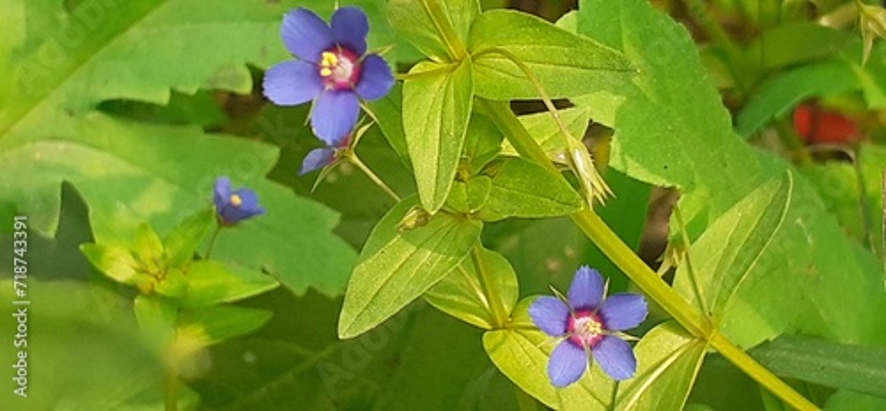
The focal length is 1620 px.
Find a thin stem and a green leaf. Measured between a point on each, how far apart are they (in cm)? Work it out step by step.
Thin stem: pixel (690, 263), depth ≈ 16.0 cm
Green leaf: pixel (541, 59), depth ≈ 14.4 cm
Difference across the image ≈ 2.4 cm
Depth difference = 16.0 - 14.4 = 1.6 cm
Distance = √(difference across the image² + depth difference²) = √(2.4² + 1.6²) = 2.9 cm
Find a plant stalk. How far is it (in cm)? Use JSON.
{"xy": [489, 287], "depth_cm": 16.0}
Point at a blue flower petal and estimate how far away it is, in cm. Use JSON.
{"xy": [293, 84], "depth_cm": 14.1}
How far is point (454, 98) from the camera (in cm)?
14.2
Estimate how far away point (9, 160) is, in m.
0.199
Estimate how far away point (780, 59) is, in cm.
22.3
